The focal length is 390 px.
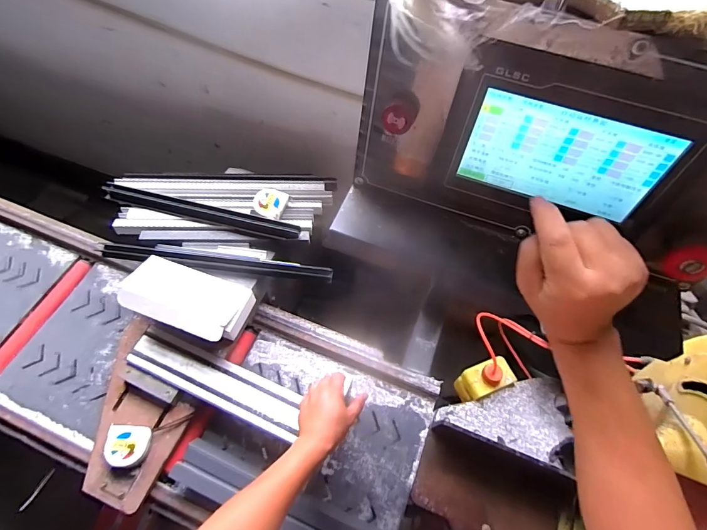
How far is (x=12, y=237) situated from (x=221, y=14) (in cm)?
74.8

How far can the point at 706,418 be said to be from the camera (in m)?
0.468

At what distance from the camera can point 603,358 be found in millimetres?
337

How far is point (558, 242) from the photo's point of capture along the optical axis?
297mm

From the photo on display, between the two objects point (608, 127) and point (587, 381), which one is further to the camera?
point (587, 381)

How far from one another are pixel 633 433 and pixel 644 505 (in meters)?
0.053

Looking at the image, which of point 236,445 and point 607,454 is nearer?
point 607,454

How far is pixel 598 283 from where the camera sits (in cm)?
28.7

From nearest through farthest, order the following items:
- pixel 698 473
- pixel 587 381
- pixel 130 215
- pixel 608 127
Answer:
pixel 608 127
pixel 587 381
pixel 698 473
pixel 130 215

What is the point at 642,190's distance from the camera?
334 millimetres

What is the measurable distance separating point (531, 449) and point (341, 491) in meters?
0.361

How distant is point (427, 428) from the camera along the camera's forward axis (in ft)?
2.476

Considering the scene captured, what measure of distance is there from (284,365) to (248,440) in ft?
0.510

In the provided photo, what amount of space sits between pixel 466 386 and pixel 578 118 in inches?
24.99

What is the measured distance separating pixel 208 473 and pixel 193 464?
0.122 ft

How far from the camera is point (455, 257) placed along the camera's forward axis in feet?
2.784

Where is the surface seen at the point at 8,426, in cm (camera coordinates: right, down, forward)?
(-67.5, 31.6, 76.7)

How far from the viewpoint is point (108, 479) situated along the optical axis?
26.96 inches

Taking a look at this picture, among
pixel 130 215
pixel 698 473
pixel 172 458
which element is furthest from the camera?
pixel 130 215

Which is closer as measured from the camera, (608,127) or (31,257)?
(608,127)

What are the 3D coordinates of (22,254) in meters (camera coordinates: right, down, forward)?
(-0.798, -0.025, 0.944)

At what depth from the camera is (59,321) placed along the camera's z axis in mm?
868

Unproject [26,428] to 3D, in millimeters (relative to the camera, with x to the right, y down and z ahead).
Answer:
(-625, 312, 750)
